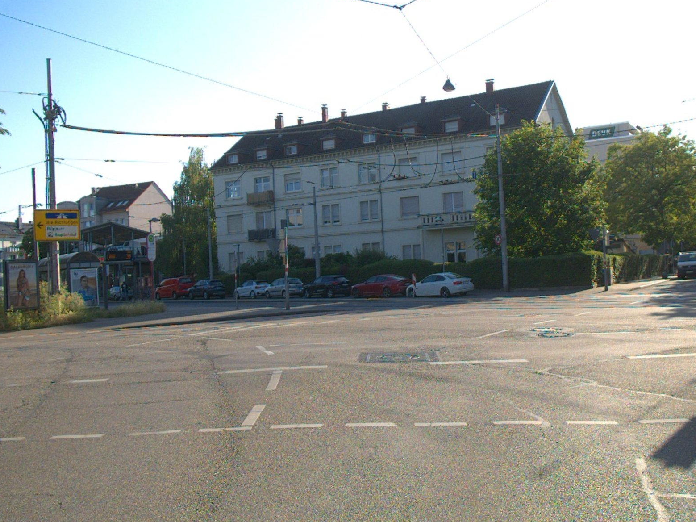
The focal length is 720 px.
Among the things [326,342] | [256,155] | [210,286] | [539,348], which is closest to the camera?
[539,348]

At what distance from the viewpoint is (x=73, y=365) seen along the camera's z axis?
42.3 feet

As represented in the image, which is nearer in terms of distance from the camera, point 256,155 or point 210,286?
point 210,286

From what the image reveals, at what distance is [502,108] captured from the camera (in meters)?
66.7

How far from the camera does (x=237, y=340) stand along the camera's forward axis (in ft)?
50.4

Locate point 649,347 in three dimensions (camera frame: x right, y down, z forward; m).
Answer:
(5.07, 1.39, 11.91)

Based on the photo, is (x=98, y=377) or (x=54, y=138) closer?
(x=98, y=377)

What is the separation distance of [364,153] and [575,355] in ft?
198

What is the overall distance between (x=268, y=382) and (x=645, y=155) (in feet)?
246

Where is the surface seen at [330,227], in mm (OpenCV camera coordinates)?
(-1787, -3207, 72498)

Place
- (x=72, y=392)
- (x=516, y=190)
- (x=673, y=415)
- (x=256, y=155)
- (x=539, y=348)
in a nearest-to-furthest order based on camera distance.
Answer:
(x=673, y=415) < (x=72, y=392) < (x=539, y=348) < (x=516, y=190) < (x=256, y=155)

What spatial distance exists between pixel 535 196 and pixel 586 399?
37000mm

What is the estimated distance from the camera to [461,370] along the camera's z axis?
32.9 feet

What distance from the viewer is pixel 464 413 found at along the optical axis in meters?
7.34

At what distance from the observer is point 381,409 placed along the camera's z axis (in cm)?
757

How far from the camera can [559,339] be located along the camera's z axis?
1349cm

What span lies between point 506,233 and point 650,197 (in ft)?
119

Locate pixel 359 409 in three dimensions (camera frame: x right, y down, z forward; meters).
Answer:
(0.13, 1.50, 7.65)

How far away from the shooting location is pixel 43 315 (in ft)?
97.9

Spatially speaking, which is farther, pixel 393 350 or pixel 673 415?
pixel 393 350

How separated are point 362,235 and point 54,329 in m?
43.9

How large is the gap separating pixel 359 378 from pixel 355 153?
62.2 metres

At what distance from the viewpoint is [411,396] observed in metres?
8.33
